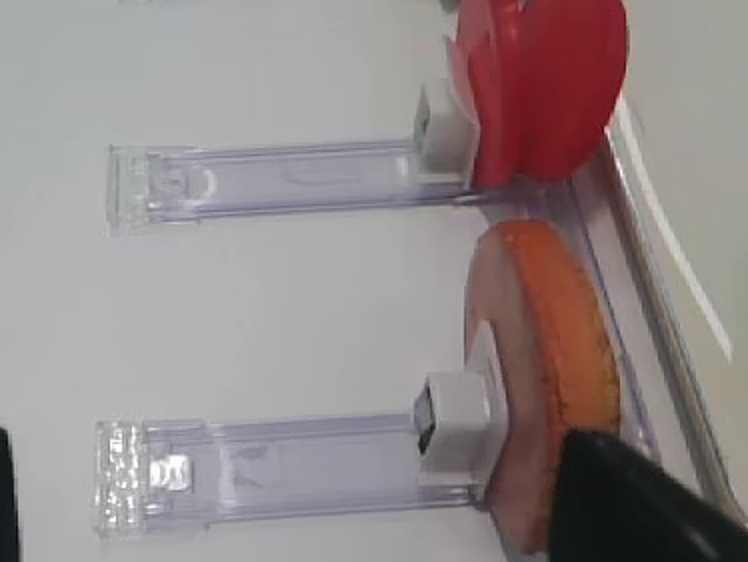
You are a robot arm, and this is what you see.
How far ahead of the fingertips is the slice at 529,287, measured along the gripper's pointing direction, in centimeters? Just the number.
13.6
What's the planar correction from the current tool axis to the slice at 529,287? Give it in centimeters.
right: 6.8, then down: 3.6
